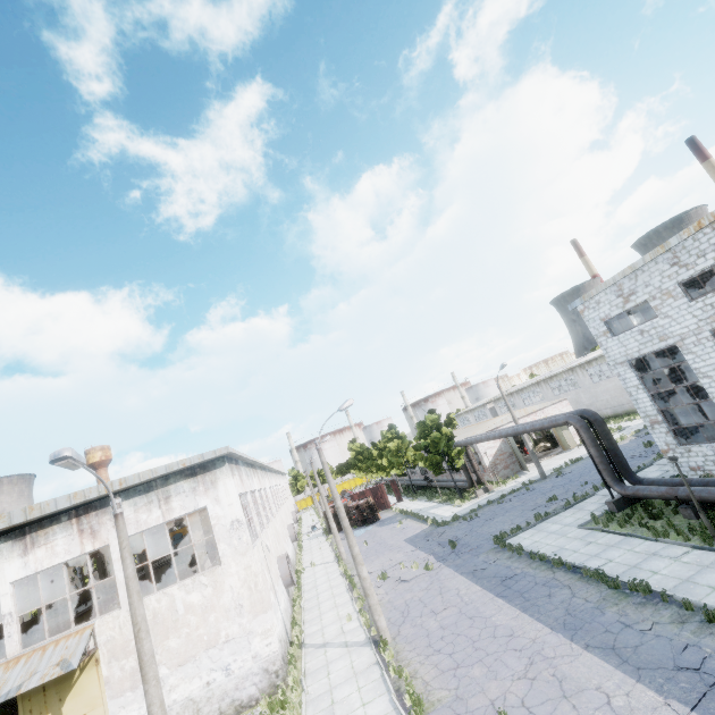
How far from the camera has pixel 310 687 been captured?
14.4 metres

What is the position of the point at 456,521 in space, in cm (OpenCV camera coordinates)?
(795, 1323, 2916)

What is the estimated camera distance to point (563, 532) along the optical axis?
63.1 feet

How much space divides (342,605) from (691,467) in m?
20.7

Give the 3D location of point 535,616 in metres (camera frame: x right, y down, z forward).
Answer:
(6.44, 9.44, 13.20)

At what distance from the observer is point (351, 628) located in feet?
58.8

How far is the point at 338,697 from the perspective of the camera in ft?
42.9

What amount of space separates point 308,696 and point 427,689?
5176 mm

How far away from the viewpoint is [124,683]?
46.7ft

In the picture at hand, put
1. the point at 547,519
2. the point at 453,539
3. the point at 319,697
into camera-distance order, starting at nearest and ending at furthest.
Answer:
the point at 319,697, the point at 547,519, the point at 453,539

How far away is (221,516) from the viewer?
16.5 meters

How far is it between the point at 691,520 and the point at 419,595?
1263 centimetres

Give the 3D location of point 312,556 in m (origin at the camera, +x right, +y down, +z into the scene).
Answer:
(-4.60, 20.46, 37.12)

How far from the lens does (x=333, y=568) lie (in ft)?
98.4

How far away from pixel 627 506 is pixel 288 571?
19.9 metres

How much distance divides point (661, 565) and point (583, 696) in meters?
6.71

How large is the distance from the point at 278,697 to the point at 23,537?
488 inches

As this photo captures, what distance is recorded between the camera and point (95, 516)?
52.0ft

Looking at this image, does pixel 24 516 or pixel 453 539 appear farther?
pixel 453 539

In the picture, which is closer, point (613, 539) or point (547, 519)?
point (613, 539)

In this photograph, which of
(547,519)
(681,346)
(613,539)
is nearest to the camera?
(613,539)

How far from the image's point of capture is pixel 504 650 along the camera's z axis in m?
12.1

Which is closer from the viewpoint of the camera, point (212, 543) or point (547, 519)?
point (547, 519)
